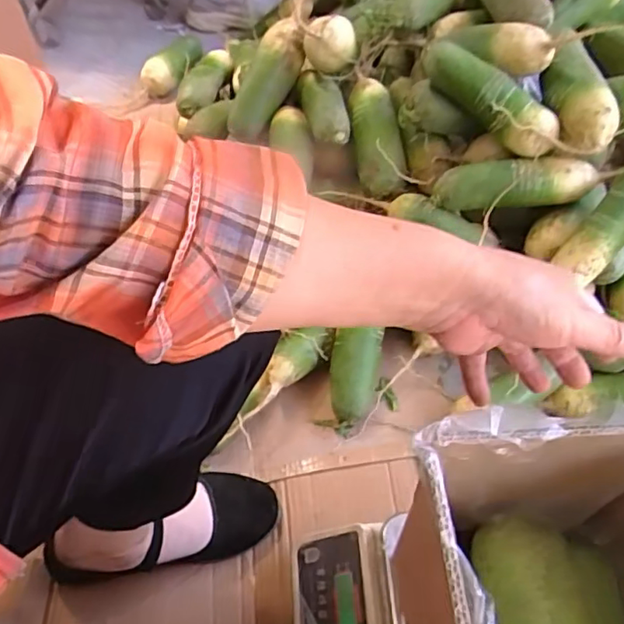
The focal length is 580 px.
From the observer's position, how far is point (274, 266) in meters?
0.266

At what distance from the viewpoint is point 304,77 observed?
806mm

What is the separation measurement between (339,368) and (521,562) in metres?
0.354

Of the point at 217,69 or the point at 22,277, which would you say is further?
the point at 217,69

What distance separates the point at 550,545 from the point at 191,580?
0.397 meters

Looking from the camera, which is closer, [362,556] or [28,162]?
[28,162]

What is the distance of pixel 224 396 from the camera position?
1.108 ft

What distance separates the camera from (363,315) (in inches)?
11.87

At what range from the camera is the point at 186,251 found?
24.5cm

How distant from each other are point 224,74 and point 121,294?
32.69 inches

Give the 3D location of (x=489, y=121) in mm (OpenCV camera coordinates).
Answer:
(204, -219, 677)

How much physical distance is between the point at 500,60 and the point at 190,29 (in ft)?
2.641

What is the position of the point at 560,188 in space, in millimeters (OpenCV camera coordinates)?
(280, -139, 665)

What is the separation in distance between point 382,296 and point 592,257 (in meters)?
0.432

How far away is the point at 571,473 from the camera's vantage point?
0.333 metres

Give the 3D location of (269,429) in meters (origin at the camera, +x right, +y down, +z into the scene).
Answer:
(-0.053, 0.144, 0.705)

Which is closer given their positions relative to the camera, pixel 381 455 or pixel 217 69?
pixel 381 455

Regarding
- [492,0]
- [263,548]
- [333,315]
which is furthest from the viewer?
[492,0]

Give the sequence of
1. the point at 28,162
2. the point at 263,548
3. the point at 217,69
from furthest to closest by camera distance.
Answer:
1. the point at 217,69
2. the point at 263,548
3. the point at 28,162

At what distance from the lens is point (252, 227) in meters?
0.259

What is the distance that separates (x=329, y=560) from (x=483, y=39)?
0.623 meters

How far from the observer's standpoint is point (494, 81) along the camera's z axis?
658 mm

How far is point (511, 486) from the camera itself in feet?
1.137
